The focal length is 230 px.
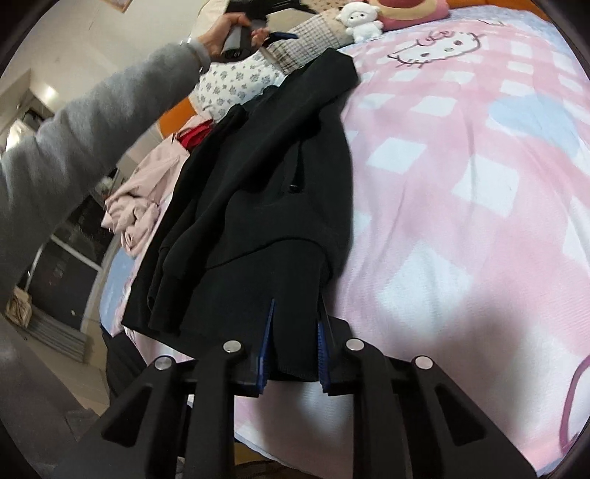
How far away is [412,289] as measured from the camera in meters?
0.093

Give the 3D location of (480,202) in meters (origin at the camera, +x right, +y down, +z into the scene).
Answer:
(0.095, -0.022, 0.086)

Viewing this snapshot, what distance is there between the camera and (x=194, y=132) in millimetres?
749

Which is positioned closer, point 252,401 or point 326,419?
point 326,419

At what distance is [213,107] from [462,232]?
3.379 feet

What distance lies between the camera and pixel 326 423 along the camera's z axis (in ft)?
0.275

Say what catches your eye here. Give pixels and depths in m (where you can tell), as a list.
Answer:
- black jacket [266, 177]: 0.194 m
- pink checked blanket [460, 184]: 0.097 m
- grey sleeve [92, 140]
- red cloth [194, 136]: 0.742 m

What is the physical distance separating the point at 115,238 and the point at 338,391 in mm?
3371

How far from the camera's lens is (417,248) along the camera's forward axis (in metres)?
0.100

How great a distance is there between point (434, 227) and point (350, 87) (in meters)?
0.245

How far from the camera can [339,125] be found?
189 mm

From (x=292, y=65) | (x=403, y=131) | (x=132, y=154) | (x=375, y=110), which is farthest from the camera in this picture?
(x=132, y=154)

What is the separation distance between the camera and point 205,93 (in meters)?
0.777

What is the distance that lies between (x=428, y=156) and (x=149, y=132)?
1991 mm

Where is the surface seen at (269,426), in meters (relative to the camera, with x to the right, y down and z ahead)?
(-0.014, 0.103, 0.098)

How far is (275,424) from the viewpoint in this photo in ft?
0.319

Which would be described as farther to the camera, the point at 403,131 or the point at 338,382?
the point at 403,131

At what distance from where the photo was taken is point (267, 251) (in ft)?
0.458
